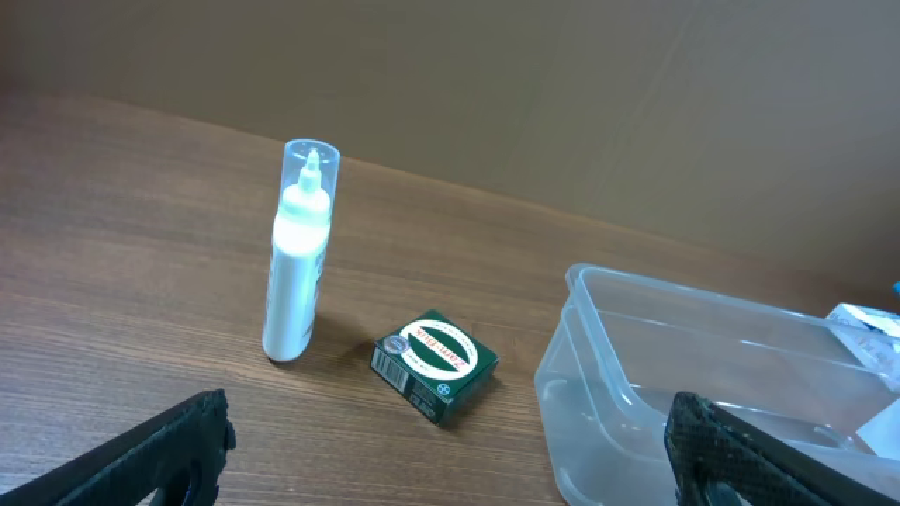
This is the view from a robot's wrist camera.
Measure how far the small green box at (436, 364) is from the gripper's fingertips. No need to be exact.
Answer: 21 cm
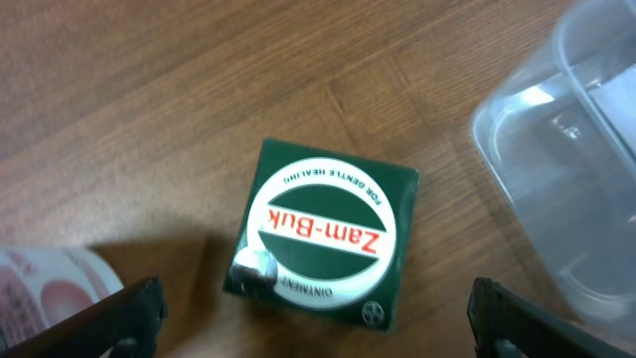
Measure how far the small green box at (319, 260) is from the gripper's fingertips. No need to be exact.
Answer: 3 cm
